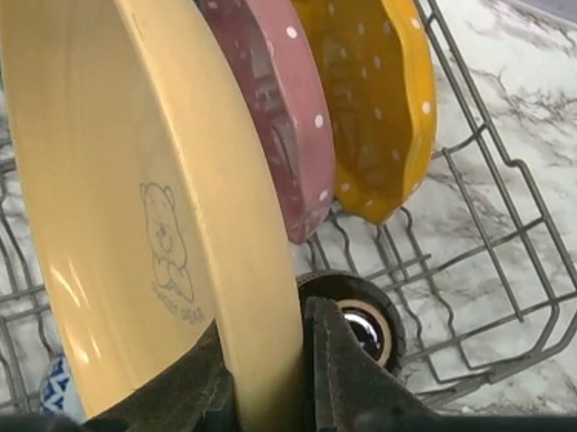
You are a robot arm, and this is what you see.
Estimate how far from the lens pixel (90, 415) is. Answer: approx. 9.5 inches
Give me the depth of pixel (5, 197). Answer: approx. 17.9 inches
Need depth of pixel (66, 228) from the camera. Answer: approx. 9.6 inches
Measure the straight-line distance from pixel (223, 197) to pixel (66, 228). Answer: approx. 6.6 inches
Depth reading at pixel (223, 197)? Answer: approx. 3.8 inches
